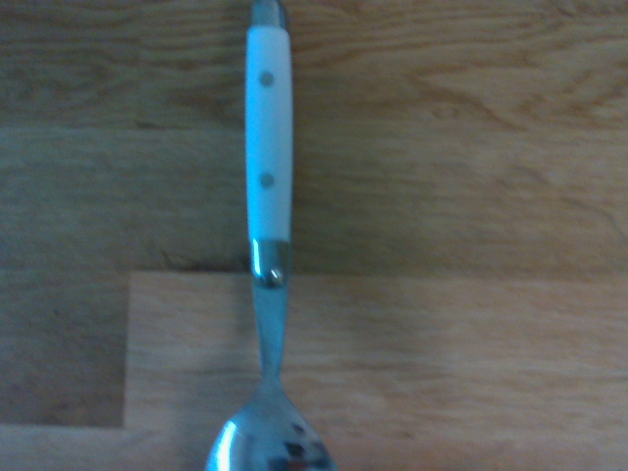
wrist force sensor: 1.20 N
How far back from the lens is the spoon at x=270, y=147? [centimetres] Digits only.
19.5
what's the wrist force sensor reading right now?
the wrist force sensor reads 1.20 N.
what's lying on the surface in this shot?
a white-handled spoon
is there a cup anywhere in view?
no, there's no cup in view.
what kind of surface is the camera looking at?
it's a brown wooden surface with visible grain.
